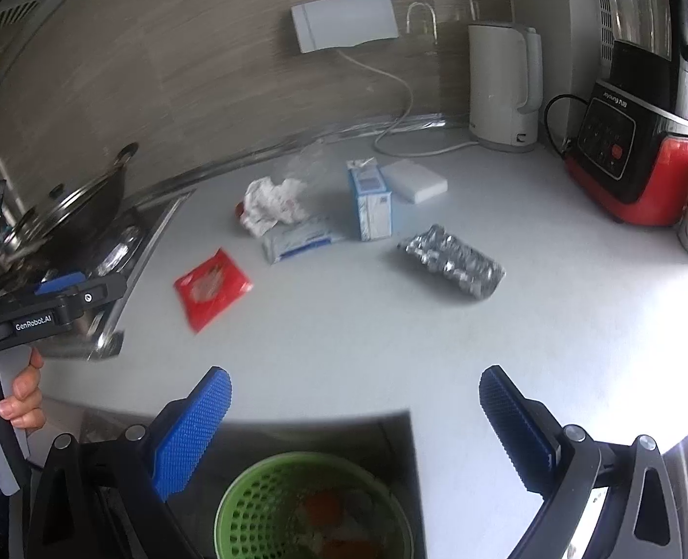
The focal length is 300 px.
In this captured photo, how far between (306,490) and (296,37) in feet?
2.91

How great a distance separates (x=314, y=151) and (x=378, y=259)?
0.863ft

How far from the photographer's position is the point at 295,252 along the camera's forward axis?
1.252 ft

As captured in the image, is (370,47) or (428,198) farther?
(370,47)

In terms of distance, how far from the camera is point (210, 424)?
0.09 m

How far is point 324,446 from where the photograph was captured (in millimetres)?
369

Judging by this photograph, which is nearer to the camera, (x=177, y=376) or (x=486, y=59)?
(x=177, y=376)

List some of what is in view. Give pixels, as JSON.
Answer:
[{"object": "lidded wok", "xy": [80, 202]}, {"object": "red-and-black blender", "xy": [634, 157]}]

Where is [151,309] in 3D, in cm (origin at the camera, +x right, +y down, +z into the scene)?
(-28.4, 4.2, 37.9)

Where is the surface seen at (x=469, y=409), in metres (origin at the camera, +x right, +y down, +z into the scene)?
(0.100, 0.104, 0.210)

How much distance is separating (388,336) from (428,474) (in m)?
0.13

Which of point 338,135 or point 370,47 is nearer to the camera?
point 370,47

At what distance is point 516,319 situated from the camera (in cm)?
25.3

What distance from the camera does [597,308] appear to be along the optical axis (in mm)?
233

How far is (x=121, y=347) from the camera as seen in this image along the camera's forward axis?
0.34 meters

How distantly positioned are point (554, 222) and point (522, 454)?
37.1 cm

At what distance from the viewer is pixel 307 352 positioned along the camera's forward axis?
28.1 centimetres

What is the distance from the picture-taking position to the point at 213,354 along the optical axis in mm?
302
